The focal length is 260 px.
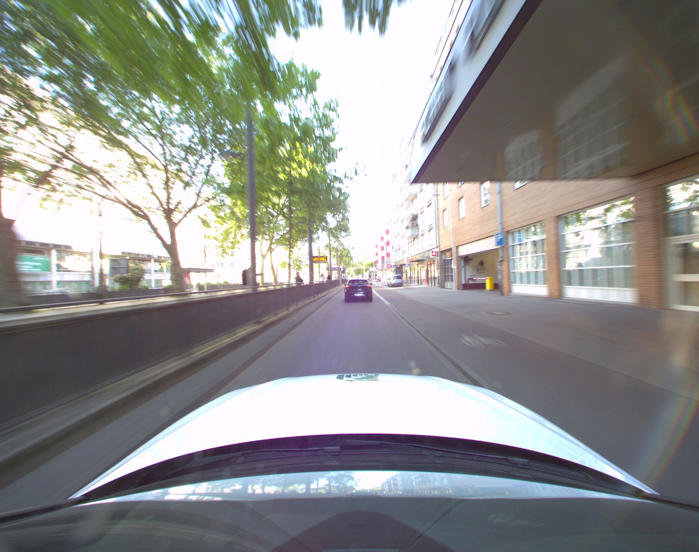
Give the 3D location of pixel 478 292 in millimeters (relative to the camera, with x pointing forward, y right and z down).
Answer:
(20360, 9689, 1408)

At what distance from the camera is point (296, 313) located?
395 inches

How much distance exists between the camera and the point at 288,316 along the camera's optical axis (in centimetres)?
891

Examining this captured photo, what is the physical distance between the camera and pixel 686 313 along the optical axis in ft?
24.2

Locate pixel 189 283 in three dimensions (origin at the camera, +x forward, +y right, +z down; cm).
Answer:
(2672, -1682, 93)

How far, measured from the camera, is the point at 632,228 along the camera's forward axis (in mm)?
8735

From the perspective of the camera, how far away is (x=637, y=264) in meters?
8.62

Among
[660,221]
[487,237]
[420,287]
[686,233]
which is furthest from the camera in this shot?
[420,287]

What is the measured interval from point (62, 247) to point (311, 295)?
42.1m

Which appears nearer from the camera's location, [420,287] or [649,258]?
[649,258]

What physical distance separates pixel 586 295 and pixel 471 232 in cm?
1043

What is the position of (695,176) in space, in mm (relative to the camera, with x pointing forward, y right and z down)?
(7223, 9428, -2683)

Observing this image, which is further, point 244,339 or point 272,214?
point 272,214

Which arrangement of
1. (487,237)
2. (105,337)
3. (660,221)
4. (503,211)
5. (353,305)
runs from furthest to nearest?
(487,237)
(503,211)
(353,305)
(660,221)
(105,337)

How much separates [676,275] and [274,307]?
12.4 metres

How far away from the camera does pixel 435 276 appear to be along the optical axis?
30123 millimetres

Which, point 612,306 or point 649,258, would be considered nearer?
point 649,258

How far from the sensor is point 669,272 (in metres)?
8.00

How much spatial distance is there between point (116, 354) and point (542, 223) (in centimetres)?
1615

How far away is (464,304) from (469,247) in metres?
10.3

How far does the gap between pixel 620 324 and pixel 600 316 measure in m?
1.15

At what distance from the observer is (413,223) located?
3945cm

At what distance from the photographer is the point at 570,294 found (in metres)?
11.6
